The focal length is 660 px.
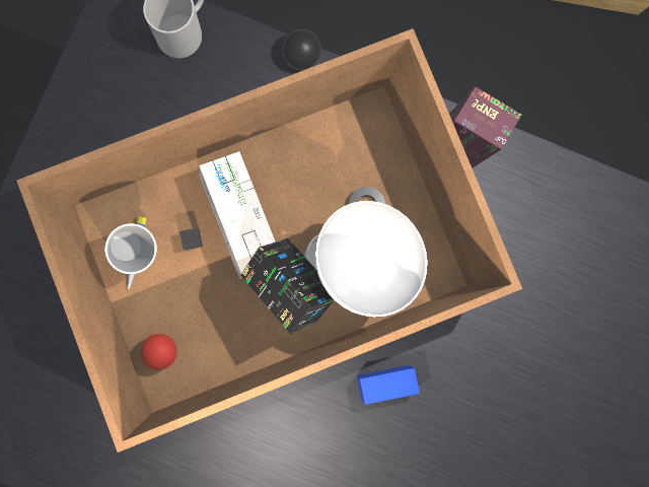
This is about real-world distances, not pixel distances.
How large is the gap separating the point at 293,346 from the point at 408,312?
202mm

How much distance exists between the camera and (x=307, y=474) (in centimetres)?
110.9

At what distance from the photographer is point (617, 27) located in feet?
6.666

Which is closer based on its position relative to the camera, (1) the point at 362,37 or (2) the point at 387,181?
(2) the point at 387,181

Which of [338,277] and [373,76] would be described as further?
[373,76]

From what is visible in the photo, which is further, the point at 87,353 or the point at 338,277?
the point at 338,277

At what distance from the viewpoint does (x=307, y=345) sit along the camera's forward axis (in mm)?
1123

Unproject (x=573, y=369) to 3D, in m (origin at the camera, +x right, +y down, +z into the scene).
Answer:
(0.426, 0.216, 1.155)

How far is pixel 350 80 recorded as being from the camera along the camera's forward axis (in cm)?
104.3

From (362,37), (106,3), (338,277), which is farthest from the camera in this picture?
(362,37)

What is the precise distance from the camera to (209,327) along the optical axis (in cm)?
111.3

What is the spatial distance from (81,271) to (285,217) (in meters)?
0.348

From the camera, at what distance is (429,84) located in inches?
37.32

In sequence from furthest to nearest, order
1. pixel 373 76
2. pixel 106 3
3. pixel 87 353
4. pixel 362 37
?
pixel 362 37 > pixel 106 3 > pixel 373 76 > pixel 87 353

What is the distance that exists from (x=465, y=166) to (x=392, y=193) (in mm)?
227

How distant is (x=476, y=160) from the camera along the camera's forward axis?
1.115 m

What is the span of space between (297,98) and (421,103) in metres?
0.189

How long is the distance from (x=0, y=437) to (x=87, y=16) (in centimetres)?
73.9

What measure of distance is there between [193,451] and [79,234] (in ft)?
1.344

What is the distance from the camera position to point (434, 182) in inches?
43.27

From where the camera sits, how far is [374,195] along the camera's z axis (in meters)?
1.131

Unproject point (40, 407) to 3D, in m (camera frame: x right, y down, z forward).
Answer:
(-0.479, 0.276, 1.085)

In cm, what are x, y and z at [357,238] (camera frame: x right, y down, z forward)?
(5.0, -0.7, 100.4)
